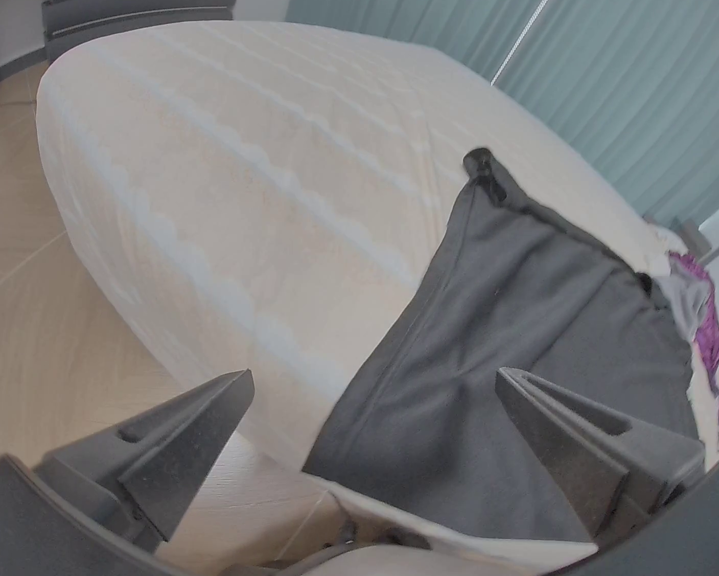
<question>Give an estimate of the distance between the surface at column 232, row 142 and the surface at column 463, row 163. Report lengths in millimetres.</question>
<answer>about 234 mm</answer>
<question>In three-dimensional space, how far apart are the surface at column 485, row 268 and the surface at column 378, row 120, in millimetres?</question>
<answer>about 190 mm</answer>
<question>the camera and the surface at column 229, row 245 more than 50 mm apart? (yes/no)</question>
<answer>yes</answer>
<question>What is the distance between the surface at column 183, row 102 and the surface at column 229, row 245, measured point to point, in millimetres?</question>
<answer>about 149 mm</answer>
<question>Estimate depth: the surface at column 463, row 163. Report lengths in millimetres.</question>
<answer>about 260 mm</answer>
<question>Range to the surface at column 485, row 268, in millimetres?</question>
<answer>about 176 mm</answer>
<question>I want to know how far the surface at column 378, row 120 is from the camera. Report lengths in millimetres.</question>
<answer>about 244 mm</answer>
